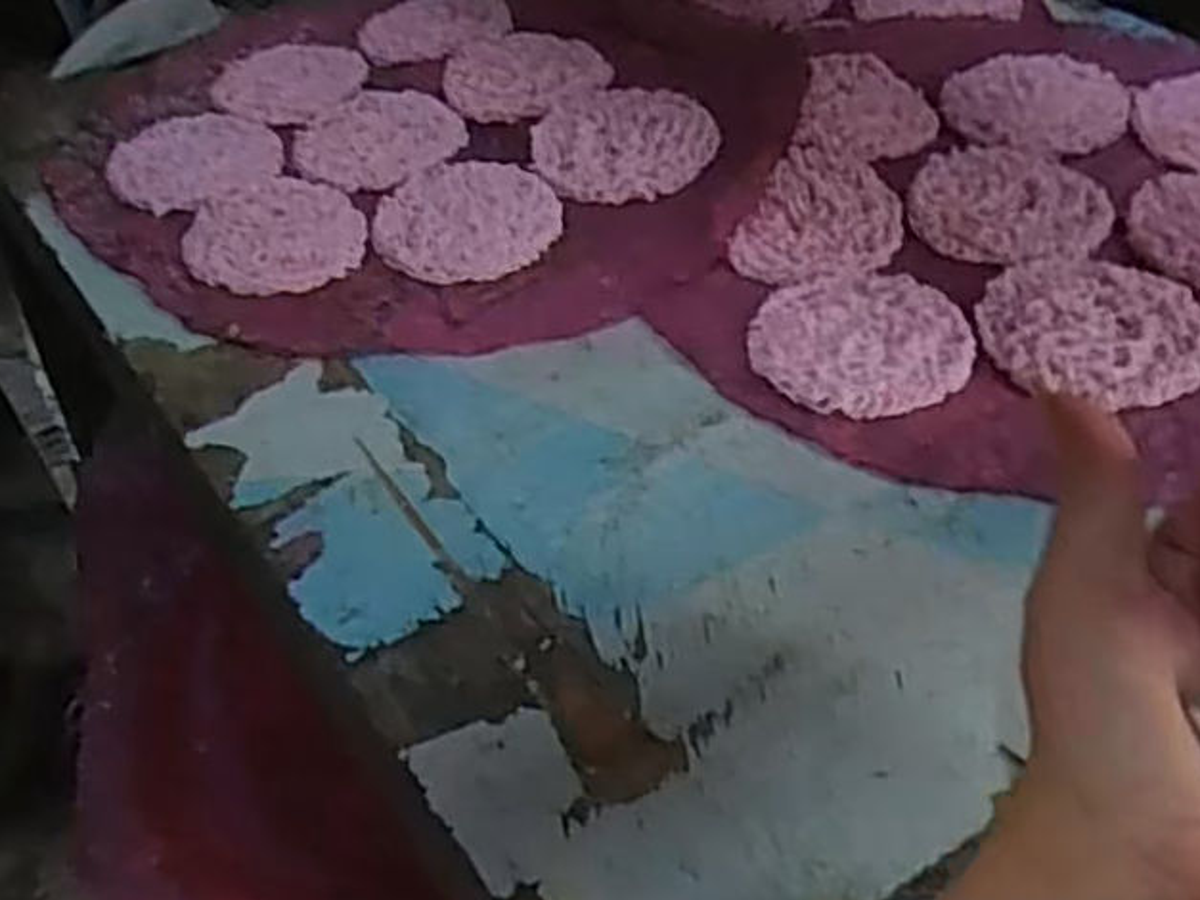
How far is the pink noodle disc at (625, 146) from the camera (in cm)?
58.5
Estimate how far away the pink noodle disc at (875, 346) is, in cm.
48.5
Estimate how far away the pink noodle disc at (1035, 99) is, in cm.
59.1
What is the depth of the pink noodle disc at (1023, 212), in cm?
53.8
